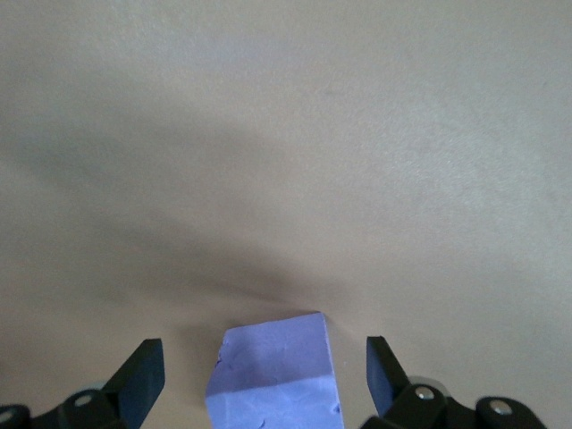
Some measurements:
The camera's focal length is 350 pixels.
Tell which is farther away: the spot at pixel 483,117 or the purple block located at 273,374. spot at pixel 483,117
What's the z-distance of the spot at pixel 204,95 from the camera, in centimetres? 18.3
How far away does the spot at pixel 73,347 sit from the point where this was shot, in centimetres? 21.2
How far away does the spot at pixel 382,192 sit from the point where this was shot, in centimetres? 19.3
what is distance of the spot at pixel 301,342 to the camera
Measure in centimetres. 17.6
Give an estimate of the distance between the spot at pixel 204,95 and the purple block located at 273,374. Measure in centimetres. 14.4
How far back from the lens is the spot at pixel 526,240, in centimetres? 19.8
